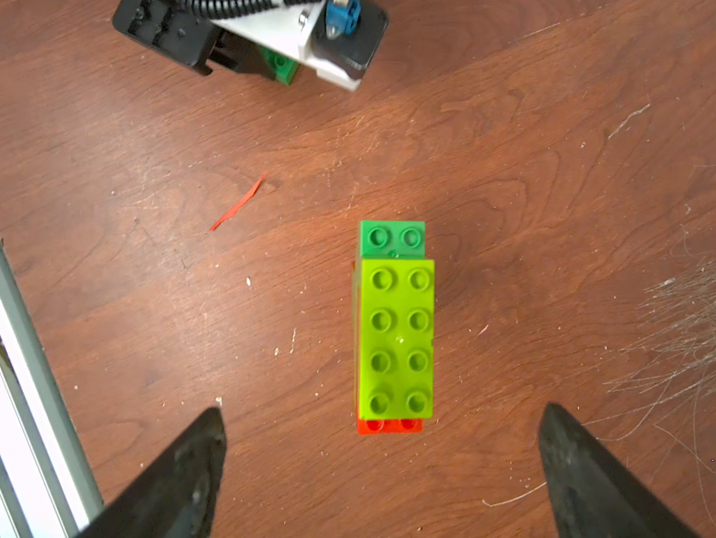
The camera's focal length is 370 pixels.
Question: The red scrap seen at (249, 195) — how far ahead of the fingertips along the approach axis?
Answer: 8.3 inches or so.

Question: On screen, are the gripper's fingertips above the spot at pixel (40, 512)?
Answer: Yes.

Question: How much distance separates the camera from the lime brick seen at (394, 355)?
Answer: About 6.3 inches.

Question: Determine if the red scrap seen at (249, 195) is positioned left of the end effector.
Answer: yes

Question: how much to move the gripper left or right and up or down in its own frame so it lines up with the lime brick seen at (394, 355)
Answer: Shift 0.1 inches right and 1.3 inches down.

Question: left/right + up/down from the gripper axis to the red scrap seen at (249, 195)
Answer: It's 4.4 inches left and 1.3 inches down in the gripper's frame.

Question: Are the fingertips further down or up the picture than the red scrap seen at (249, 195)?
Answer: In the picture, the fingertips appear further down.

